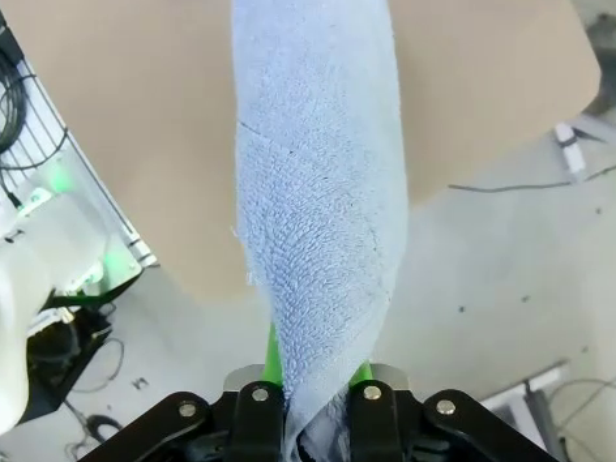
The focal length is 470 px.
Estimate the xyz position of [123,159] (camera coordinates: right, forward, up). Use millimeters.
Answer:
(-225, 543, 85)

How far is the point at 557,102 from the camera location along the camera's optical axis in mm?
486

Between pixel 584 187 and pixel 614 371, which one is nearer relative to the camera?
pixel 584 187

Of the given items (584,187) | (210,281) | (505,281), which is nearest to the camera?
(210,281)

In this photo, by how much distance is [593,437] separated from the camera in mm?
1874

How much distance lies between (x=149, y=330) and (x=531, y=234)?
4.716 ft

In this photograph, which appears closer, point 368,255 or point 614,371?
point 368,255

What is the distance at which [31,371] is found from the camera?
4.153 feet

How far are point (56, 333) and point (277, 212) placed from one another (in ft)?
5.327

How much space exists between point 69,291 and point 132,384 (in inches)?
52.96

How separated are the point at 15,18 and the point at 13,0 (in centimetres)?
2.5

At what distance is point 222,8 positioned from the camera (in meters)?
0.471

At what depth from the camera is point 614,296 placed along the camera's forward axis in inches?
61.82

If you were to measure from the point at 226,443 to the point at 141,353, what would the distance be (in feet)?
6.089

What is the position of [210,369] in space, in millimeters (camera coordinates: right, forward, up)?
(-379, 1776, -545)

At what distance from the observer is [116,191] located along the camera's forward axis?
559mm

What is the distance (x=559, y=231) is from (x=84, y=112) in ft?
4.922

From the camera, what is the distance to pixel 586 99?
1.581 feet

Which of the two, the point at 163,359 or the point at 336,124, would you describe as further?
the point at 163,359

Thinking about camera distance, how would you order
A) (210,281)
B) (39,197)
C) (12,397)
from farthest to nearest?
(39,197) > (210,281) > (12,397)

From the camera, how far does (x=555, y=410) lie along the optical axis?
179.4 cm

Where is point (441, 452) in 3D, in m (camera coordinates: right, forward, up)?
(0.030, 0.096, -0.050)

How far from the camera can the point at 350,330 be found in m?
0.116
